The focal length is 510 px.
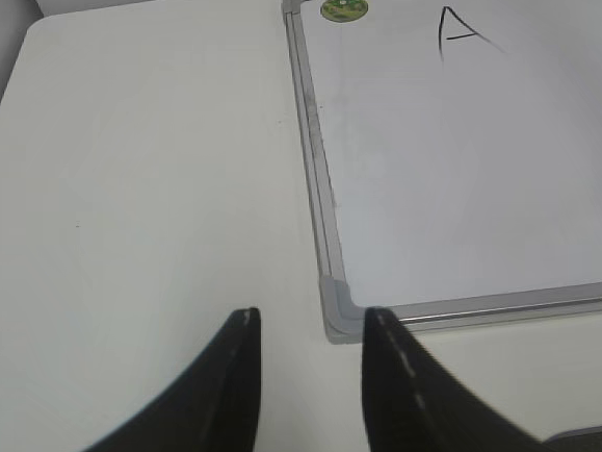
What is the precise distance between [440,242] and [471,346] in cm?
8.2

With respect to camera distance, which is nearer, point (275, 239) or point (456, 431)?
point (456, 431)

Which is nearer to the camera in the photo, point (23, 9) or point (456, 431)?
point (456, 431)

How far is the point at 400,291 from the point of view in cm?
37.3

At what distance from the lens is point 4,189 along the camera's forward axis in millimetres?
474

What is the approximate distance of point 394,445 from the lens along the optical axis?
0.092 m

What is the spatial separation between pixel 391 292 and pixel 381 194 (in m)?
0.092

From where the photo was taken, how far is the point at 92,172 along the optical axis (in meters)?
0.477

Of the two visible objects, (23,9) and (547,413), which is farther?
(23,9)

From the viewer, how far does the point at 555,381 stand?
13.07 inches

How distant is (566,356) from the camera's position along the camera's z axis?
0.341 m

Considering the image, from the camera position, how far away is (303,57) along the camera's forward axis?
1.801 feet

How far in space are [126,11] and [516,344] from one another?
585mm

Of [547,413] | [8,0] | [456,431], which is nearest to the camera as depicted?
[456,431]

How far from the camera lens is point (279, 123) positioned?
0.496 metres

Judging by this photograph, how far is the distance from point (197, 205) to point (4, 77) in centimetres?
34.4

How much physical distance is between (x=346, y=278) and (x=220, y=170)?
163mm

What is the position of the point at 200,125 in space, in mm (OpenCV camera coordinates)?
(-100, -100, 504)

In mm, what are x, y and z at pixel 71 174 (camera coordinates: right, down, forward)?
(-215, -48, 477)

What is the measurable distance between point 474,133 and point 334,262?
18.3 centimetres

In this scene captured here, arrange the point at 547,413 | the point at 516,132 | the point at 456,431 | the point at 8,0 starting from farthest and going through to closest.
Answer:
the point at 8,0
the point at 516,132
the point at 547,413
the point at 456,431

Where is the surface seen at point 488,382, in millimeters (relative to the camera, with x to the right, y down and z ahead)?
(120, 100, 335)

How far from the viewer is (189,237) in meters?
0.423
